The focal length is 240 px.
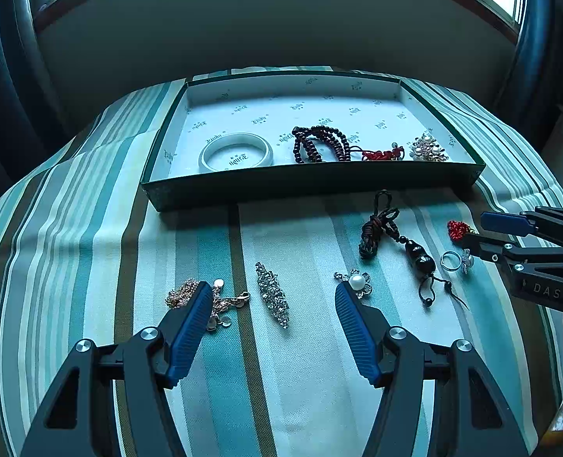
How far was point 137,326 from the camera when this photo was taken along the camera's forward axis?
129 millimetres

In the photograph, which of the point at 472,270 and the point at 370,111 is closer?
the point at 472,270

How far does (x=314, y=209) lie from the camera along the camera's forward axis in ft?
0.607

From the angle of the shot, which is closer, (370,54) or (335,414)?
(335,414)

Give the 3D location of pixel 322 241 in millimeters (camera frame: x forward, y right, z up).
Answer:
(169, 30, -9)

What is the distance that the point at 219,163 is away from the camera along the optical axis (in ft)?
0.707

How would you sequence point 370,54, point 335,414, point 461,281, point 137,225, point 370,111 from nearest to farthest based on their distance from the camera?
point 335,414
point 461,281
point 137,225
point 370,111
point 370,54

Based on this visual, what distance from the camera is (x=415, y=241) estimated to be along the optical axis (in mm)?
170

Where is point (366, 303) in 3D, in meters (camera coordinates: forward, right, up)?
(0.143, 0.055, -0.049)

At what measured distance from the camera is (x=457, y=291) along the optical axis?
14.4cm

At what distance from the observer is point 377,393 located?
109mm

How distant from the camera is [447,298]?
0.464 feet

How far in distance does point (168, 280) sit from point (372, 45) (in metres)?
0.713

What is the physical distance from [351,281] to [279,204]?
0.268 ft

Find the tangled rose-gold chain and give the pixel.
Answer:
(181, 296)

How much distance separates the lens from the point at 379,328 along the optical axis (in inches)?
3.18

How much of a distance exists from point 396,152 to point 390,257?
0.380 feet

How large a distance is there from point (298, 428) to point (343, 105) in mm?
349
